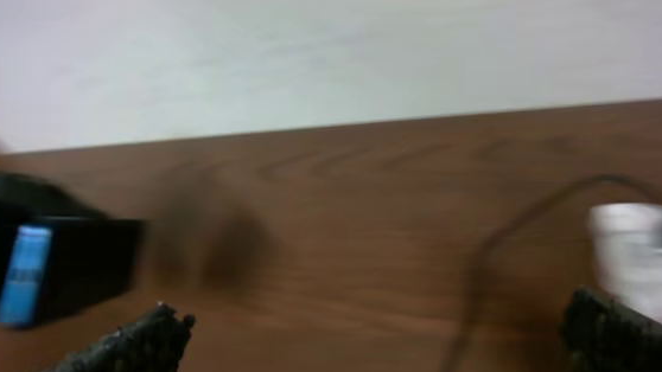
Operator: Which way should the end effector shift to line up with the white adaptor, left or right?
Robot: Right
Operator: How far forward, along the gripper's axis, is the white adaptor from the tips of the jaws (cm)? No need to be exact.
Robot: Approx. 18 centimetres
